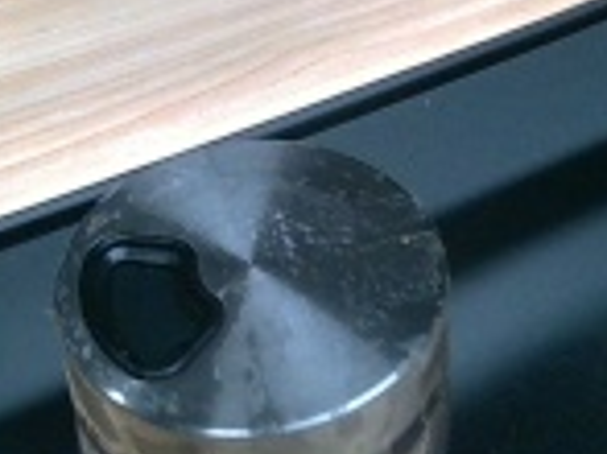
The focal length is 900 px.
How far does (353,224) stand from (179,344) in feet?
0.090

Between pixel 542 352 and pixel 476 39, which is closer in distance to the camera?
pixel 542 352

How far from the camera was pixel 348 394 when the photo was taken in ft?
0.342

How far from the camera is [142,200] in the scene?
128 mm

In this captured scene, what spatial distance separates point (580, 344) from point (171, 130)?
5.89 inches

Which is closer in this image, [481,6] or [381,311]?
[381,311]

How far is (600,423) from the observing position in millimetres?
220

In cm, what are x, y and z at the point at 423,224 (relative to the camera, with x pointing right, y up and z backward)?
(1.6, 0.0, -11.9)

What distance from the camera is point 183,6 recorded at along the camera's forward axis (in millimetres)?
355

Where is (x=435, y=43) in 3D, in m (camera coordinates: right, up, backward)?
(0.051, 0.071, -0.341)

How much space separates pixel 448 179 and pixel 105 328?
0.179 m

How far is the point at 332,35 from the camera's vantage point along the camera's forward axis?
0.343 metres

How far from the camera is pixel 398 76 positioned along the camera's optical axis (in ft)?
0.994

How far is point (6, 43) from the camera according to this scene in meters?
0.336

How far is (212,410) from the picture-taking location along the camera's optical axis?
0.348ft

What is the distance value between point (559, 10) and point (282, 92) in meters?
0.123

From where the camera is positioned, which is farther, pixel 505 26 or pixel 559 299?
pixel 505 26
